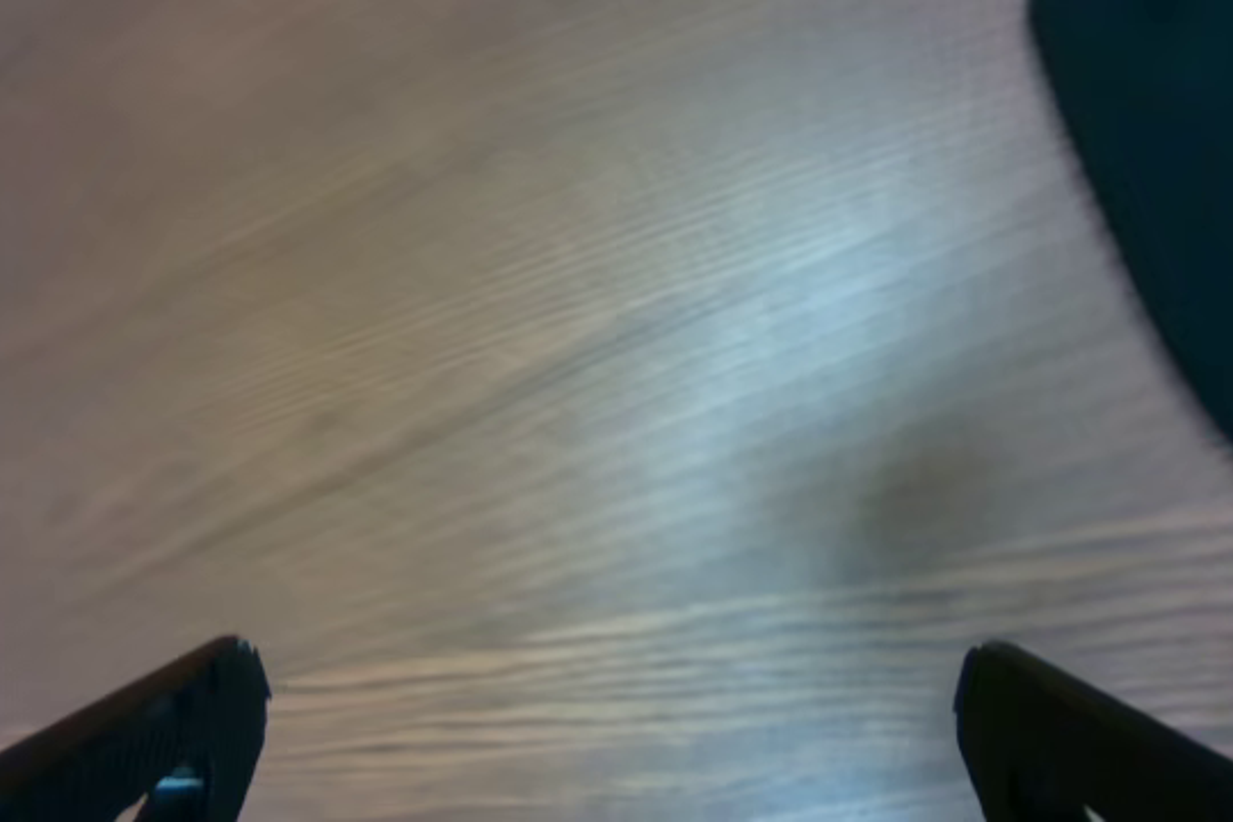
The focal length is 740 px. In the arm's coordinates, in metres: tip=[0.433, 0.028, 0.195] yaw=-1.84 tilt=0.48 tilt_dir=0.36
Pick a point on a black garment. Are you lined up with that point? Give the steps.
Black garment: at (1197, 81)
Going straight down, the gripper lands at: (764, 477)
Error right in the picture ~ 0.132 m
Error up in the picture ~ 0.133 m
Picture right, in the arm's axes = (cos(yaw), sin(yaw)) = (cos(-1.84), sin(-1.84)) = (-0.266, -0.964)
Picture up, in the arm's axes = (-sin(yaw), cos(yaw)) = (0.964, -0.266)
Move = error right * picture right + error up * picture up = 0.132 * (-0.266, -0.964) + 0.133 * (0.964, -0.266) = (0.093, -0.163) m
Target = tip + move = (0.433, 0.028) + (0.093, -0.163) = (0.526, -0.135) m
Distance to move = sqrt(0.093**2 + (-0.163)**2) = 0.188 m
Lined up (within 0.02 m)? 0.188 >= 0.02, so no
